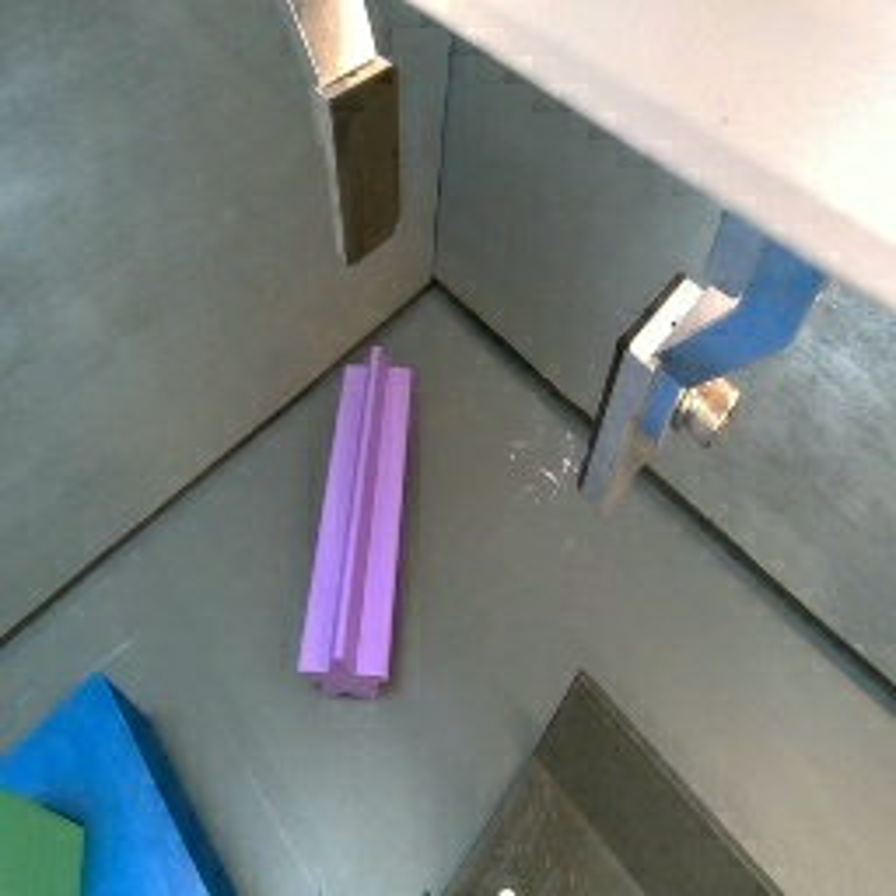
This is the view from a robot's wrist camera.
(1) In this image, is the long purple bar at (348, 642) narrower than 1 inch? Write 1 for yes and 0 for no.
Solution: 0
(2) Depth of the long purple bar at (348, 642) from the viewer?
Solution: Roughly 10.0 inches.
